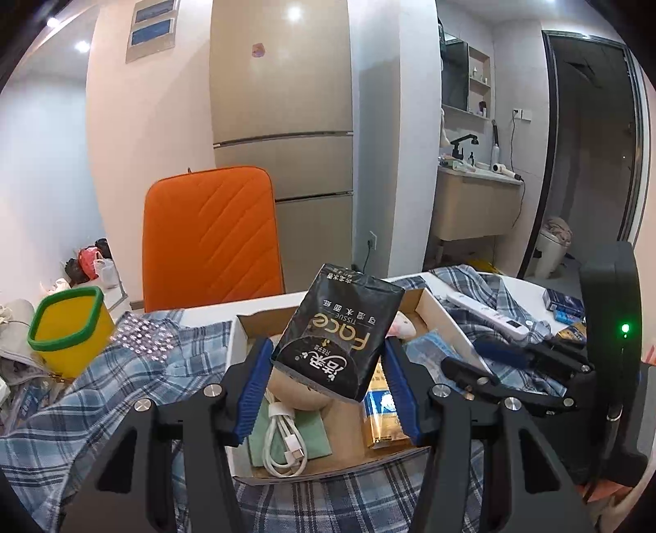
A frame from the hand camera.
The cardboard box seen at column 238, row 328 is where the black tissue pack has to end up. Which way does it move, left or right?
Left.
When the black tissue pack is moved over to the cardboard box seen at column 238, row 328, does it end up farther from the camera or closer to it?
Farther.
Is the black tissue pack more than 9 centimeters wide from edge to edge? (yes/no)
No.
